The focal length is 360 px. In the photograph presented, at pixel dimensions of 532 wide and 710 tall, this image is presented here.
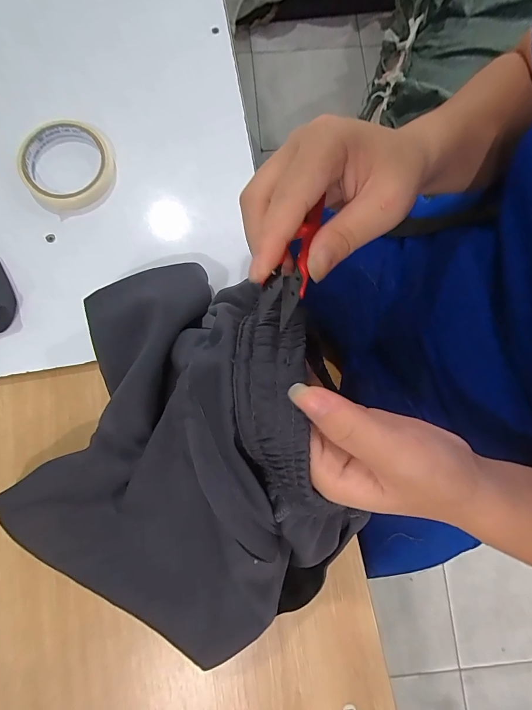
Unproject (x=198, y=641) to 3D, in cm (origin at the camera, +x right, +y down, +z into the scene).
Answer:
(-5.3, 22.4, 28.1)

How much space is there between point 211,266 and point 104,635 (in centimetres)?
34.1

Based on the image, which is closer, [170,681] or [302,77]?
[170,681]

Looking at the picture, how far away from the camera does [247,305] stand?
236mm

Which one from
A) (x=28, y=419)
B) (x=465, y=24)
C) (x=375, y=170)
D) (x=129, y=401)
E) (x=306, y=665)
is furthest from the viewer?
(x=465, y=24)

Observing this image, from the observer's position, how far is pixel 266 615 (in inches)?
10.40

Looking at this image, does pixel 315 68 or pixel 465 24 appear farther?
pixel 315 68

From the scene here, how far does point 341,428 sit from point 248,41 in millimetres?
1679

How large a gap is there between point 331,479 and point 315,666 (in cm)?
24.8

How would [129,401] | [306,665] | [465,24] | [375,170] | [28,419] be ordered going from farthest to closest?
[465,24], [28,419], [306,665], [129,401], [375,170]

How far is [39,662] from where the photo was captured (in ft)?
1.01

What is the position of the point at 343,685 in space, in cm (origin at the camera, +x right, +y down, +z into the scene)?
(6.7, 28.3, 30.9)

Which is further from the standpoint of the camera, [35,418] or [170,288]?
[35,418]

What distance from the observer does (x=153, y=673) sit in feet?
1.00

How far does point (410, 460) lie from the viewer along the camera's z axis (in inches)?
6.30

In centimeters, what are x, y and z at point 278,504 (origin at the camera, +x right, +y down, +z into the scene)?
(0.8, 8.9, 21.6)

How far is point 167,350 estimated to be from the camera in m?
0.28

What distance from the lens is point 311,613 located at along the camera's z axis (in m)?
0.32

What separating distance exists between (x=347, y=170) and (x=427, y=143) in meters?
0.07

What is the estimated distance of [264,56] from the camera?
1.34 meters

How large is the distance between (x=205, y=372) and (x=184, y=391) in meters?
0.03

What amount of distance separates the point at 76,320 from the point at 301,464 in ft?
0.96

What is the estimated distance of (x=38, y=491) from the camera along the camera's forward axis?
0.969 ft
